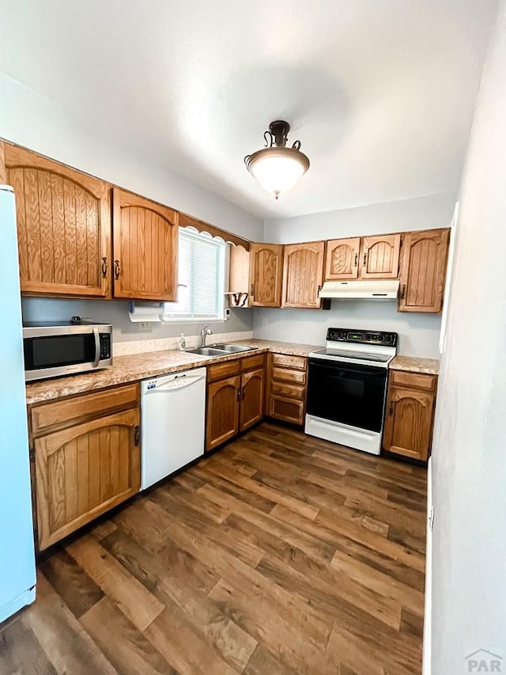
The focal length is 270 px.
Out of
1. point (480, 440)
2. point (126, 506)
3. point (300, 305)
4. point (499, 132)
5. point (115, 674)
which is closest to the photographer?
point (480, 440)

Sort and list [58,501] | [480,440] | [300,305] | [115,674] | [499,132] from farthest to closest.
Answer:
[300,305] > [58,501] > [115,674] > [499,132] > [480,440]

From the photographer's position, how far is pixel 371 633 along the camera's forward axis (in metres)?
1.24

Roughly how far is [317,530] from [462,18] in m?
2.68

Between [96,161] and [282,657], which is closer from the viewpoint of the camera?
[282,657]

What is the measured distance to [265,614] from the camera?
51.3 inches

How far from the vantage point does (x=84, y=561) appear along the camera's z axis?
1524 millimetres

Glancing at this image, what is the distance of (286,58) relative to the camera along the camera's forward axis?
4.41 ft

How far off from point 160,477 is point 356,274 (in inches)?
108

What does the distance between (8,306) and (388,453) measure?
3.12m

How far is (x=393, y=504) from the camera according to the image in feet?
6.83

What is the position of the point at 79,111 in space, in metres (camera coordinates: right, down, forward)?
(-1.12, -1.46, 1.78)

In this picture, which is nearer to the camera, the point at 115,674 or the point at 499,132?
the point at 499,132

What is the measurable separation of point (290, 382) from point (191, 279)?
5.42ft

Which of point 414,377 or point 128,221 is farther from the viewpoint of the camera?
point 414,377

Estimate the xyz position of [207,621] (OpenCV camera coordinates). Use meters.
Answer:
(-0.21, 1.31, 1.26)

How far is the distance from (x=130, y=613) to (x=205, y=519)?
636 mm

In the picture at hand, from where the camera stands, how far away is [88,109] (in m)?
1.76

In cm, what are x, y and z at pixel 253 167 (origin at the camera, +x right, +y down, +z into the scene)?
(0, -109, 175)

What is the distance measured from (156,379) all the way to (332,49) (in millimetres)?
2108

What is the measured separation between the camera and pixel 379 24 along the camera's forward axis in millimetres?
1155

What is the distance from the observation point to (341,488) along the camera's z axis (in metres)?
2.24

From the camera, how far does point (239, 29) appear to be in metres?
1.21
